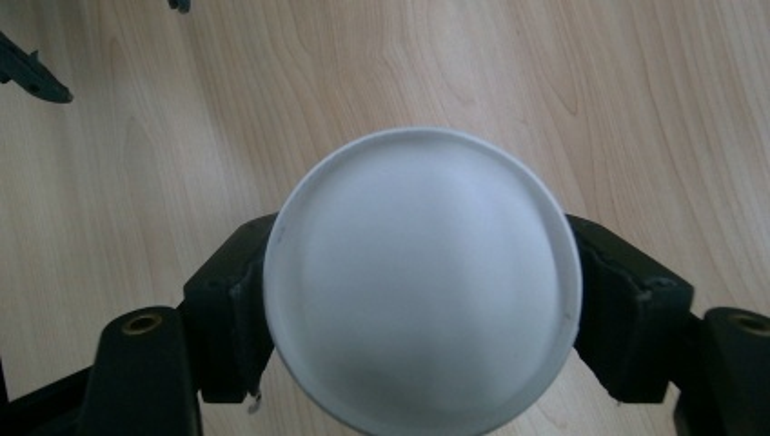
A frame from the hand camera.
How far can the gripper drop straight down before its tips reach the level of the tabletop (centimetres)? About 14.0 centimetres.
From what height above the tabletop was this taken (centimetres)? About 25.3 centimetres.
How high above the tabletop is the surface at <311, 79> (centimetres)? About 0.0 centimetres.
